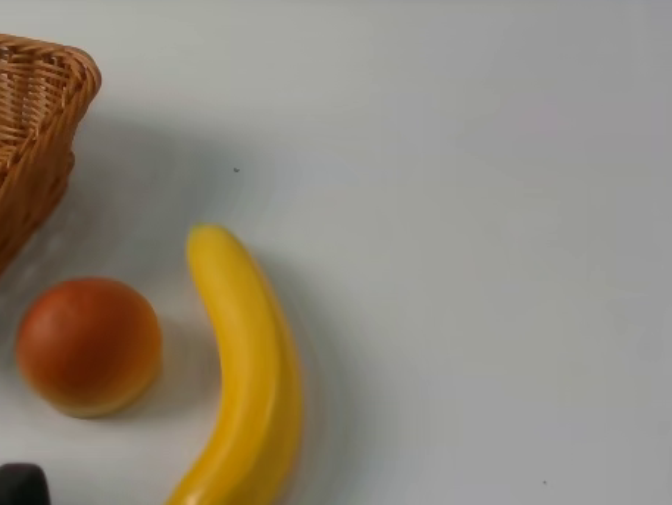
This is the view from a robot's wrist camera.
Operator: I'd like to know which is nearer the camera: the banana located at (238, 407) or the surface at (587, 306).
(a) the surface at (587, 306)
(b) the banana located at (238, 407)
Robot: b
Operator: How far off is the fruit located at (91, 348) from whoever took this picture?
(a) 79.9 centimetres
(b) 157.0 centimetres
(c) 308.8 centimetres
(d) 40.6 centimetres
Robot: d
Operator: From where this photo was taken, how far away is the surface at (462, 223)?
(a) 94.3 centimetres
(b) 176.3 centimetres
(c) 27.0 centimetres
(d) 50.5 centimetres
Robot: d
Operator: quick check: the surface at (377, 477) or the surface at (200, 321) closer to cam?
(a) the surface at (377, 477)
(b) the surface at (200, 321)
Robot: a
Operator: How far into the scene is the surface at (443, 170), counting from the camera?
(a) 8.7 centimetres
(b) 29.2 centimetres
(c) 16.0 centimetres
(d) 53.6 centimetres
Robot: d
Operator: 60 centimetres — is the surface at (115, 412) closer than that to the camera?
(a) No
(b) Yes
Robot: b
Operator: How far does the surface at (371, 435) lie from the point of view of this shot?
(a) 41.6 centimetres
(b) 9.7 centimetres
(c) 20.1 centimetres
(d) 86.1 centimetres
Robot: a
